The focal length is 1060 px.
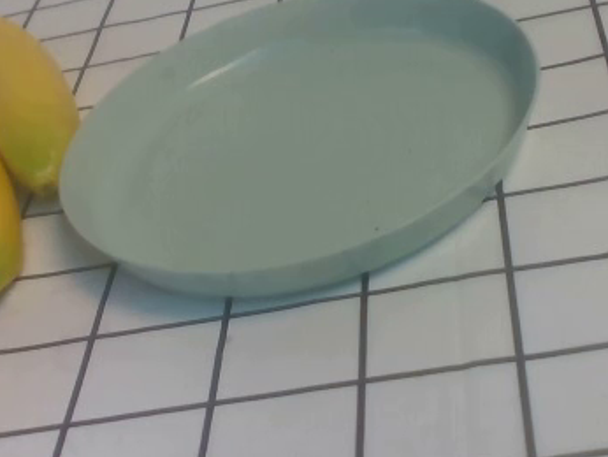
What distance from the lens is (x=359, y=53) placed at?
0.491 m

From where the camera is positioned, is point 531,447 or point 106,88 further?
point 106,88

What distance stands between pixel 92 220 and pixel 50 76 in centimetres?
8.4

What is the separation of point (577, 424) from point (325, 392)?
0.263 feet

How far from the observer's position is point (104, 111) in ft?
1.542

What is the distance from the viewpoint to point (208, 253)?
15.65 inches

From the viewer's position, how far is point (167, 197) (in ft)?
1.432

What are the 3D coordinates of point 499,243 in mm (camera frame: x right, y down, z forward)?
(68, 5, 370)

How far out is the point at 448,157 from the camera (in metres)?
0.408

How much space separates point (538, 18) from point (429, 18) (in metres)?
0.052

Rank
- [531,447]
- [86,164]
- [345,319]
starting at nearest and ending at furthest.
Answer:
[531,447] < [345,319] < [86,164]

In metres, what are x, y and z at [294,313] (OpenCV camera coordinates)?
(-0.003, 0.029, 0.367)

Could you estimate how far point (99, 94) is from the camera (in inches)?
21.30

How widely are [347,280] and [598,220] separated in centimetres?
9.0

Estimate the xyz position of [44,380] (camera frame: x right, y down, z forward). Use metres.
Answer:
(-0.089, 0.053, 0.373)

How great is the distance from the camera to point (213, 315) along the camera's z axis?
376 millimetres

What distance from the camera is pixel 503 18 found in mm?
449

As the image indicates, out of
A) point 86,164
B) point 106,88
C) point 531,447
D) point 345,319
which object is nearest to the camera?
point 531,447

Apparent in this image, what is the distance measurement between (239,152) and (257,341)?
0.373 feet

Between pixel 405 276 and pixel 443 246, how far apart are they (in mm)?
19

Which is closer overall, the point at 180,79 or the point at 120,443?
the point at 120,443

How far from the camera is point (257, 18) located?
0.510m
